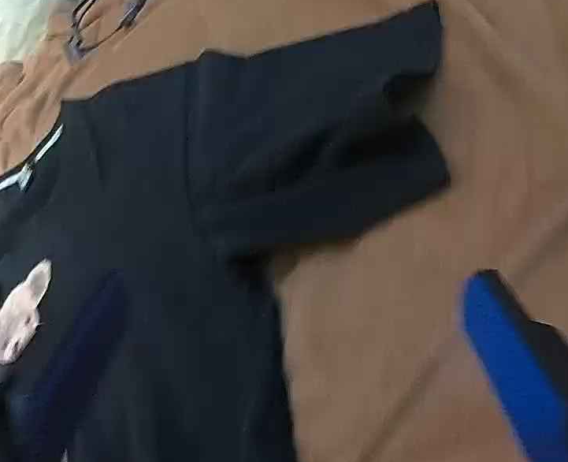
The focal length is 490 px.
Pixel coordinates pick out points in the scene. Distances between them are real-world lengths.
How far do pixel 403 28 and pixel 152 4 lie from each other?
11.17 inches

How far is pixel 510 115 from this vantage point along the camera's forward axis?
0.189 metres

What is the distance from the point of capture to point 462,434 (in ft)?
0.509

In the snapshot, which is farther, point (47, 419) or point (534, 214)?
point (534, 214)

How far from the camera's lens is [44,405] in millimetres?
77

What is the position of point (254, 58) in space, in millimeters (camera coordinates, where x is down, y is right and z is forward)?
(-106, -18, 296)

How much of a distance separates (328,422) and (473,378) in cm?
5.8

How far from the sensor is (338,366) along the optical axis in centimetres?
19.6

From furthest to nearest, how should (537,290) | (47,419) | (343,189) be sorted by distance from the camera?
(343,189) → (537,290) → (47,419)

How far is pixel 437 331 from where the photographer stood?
0.581 feet

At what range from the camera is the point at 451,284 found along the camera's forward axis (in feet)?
0.593

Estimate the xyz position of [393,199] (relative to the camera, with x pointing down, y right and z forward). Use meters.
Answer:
(-0.013, 0.046, 0.206)

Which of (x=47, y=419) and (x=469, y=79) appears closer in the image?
(x=47, y=419)

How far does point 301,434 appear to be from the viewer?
190 millimetres

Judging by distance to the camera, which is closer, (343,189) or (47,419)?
(47,419)

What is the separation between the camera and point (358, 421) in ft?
0.590

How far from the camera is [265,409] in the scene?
200 mm

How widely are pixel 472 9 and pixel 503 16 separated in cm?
1.9

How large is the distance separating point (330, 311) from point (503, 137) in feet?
0.335

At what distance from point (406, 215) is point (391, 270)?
0.024 m

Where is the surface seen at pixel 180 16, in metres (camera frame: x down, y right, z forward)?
(-0.177, -0.088, 0.384)

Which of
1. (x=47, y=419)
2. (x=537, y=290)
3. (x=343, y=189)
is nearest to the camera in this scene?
(x=47, y=419)

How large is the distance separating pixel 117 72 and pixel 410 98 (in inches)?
11.50
